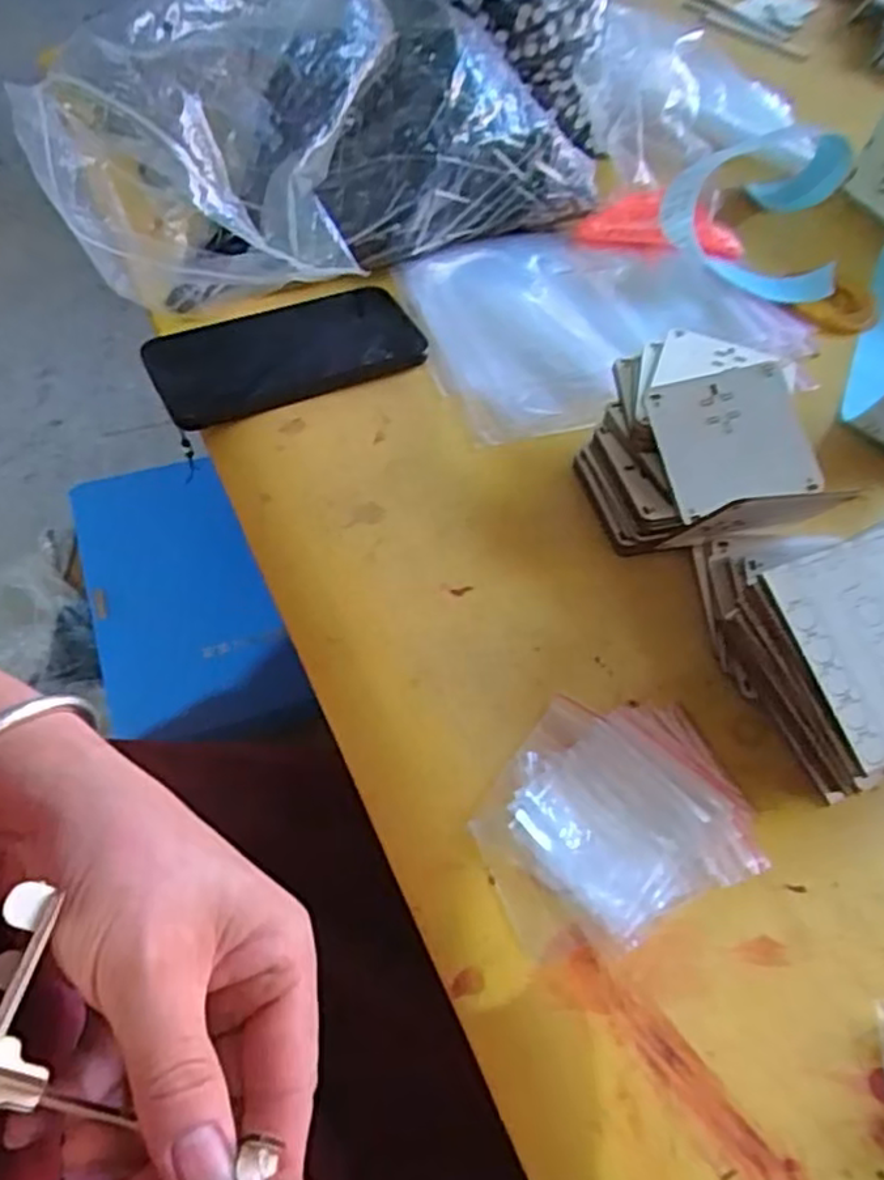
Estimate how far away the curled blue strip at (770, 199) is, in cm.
58.2
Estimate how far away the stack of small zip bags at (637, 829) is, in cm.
34.1
